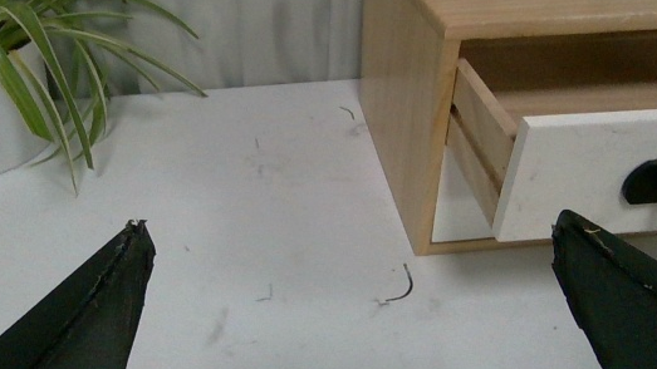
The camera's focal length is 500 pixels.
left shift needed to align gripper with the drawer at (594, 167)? no
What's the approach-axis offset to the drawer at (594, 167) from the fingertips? The drawer at (594, 167): 127mm.
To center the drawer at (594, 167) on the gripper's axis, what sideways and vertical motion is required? It's 145mm to the right and 82mm down in the gripper's frame.
